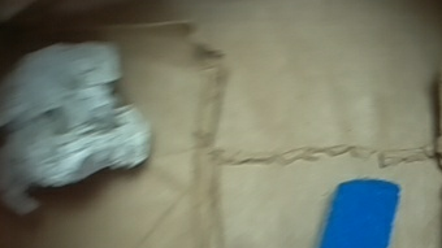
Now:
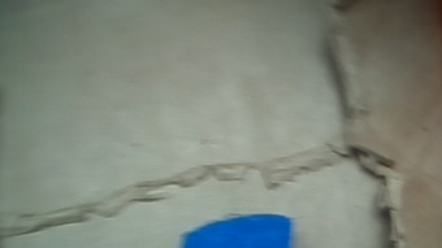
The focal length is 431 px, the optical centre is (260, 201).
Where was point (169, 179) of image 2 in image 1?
[324, 149]
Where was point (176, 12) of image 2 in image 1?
[344, 45]
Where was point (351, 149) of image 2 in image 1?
[435, 154]
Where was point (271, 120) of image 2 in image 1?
[389, 125]
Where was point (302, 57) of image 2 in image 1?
[415, 90]
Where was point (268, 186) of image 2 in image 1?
[380, 165]
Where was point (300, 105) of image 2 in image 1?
[409, 120]
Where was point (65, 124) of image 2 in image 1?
[267, 102]
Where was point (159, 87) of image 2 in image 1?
[326, 91]
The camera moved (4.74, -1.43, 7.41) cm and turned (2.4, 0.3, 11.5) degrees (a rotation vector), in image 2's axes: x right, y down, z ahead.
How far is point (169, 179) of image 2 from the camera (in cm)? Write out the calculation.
Same point in image 1: (324, 149)
Lens distortion: small
Without the rotation = (324, 149) rotated by (-2.4, -0.3, -11.5) degrees = (312, 156)
Disparity in x = 312 - 169 = 143 px
Pixels from centre = 312 - 260 = 52 px
Depth = (focal length * move right - pixels from centre * move ahead) / disparity = (431 * 4.74 - 52 * 7.41) / 143 = (2042.94 - 385.32) / 143 = 1657.62 / 143 = 11.6 cm
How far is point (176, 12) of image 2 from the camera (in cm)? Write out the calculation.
Same point in image 1: (344, 45)
Lens distortion: small
Without the rotation = (344, 45) rotated by (-2.4, -0.3, -11.5) degrees = (310, 52)
Disparity in x = 310 - 176 = 134 px
Pixels from centre = 310 - 260 = 50 px
Depth = (focal length * move right - pixels from centre * move ahead) / disparity = (431 * 4.74 - 50 * 7.41) / 134 = (2042.94 - 370.5) / 134 = 1672.44 / 134 = 12.5 cm
